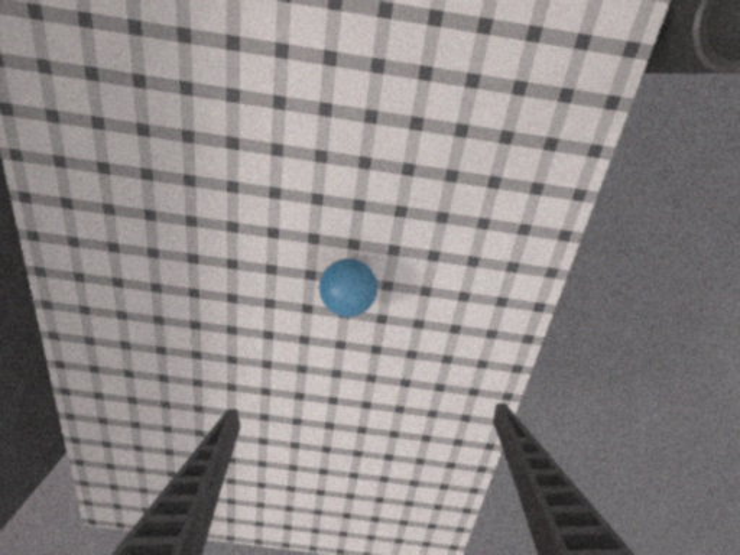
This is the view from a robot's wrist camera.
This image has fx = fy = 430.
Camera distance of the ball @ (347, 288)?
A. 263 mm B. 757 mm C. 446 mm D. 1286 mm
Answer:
C. 446 mm
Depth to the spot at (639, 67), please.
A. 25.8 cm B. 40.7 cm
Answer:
B. 40.7 cm
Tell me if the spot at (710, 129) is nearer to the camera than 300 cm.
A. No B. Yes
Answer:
B. Yes
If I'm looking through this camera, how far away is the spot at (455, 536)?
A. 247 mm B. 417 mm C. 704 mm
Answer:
C. 704 mm
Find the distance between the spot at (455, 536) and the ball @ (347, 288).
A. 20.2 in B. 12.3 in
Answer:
A. 20.2 in
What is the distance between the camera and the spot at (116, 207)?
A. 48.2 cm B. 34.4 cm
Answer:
A. 48.2 cm
